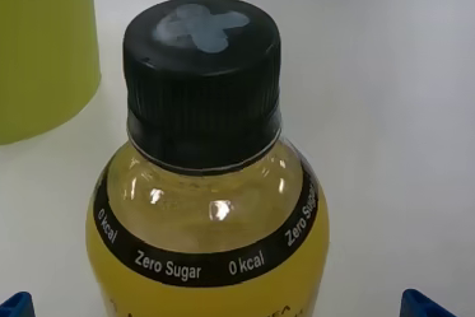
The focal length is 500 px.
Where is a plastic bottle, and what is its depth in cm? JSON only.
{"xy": [209, 252], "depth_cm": 10.4}
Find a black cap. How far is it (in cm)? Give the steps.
Position in the image: (194, 82)
Opposite edges: (127, 84), (278, 84)
Size in the image = 278 − 127 = 151 px
True size ≈ 2.8 cm
Distance = focal length × true size ÷ size in the image = 500 × 2.8 ÷ 151 = 9.3 cm
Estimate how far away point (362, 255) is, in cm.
30.3
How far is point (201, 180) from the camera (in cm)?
10.1
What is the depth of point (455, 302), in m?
0.280
